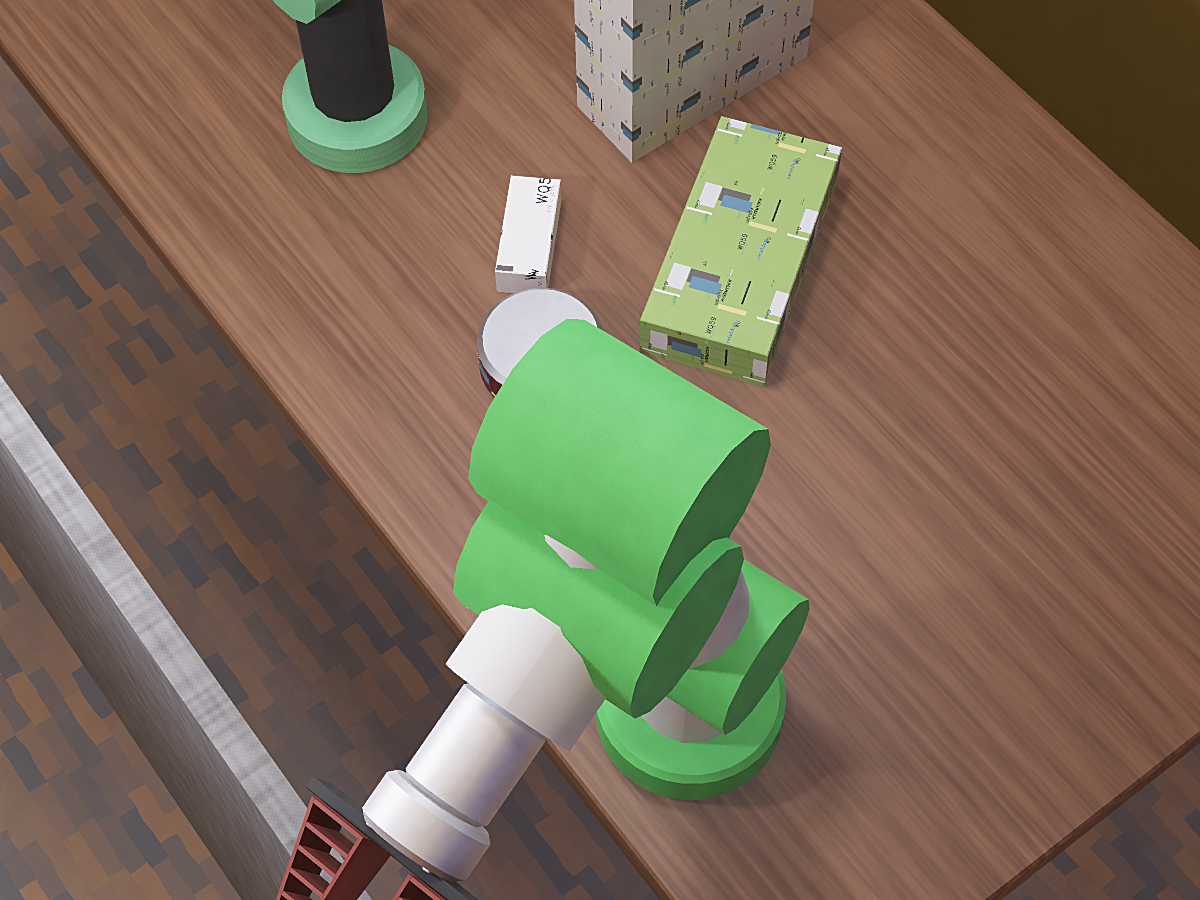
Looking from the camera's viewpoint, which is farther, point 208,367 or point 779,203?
point 208,367

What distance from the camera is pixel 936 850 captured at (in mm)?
1208

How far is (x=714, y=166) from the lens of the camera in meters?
1.413

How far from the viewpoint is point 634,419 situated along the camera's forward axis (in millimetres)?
823

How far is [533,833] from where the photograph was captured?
190.4 centimetres

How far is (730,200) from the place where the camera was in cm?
139.9

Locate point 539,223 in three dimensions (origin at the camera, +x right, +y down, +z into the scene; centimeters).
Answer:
(-4.2, -15.7, 140.9)

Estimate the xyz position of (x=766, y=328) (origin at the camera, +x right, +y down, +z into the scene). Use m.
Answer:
(0.110, -0.080, 1.346)

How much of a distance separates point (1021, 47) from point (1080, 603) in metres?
0.845

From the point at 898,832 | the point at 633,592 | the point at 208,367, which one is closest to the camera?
the point at 633,592

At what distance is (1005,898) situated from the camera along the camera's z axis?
186.9cm

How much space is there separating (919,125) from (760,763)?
0.518 meters

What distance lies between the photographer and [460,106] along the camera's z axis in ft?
4.902

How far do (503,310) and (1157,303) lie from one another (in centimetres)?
45.1

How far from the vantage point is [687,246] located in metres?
1.380

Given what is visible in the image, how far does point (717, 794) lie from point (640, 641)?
0.398m

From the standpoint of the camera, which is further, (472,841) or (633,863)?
(633,863)
